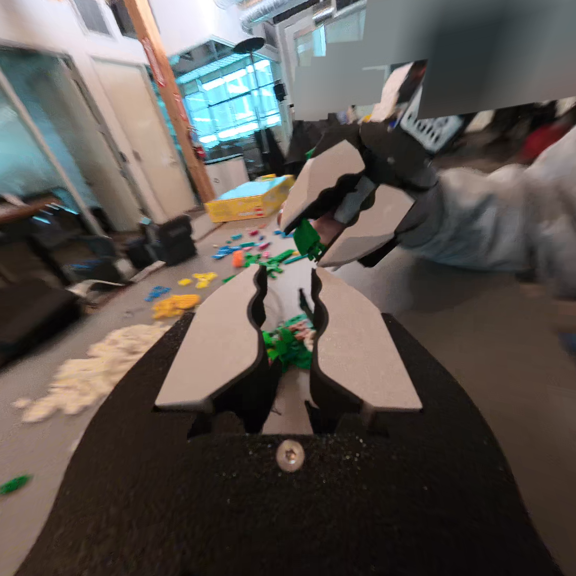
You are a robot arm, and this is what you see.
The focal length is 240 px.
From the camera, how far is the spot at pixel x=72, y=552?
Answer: About 0.038 meters from the camera.
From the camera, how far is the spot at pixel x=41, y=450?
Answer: About 0.201 meters from the camera.
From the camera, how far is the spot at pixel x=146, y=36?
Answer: About 2.788 meters from the camera.
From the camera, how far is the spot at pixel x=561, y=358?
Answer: About 0.180 meters from the camera.
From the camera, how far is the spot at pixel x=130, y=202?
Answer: About 4.195 meters from the camera.
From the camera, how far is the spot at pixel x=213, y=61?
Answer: About 4.607 meters from the camera.
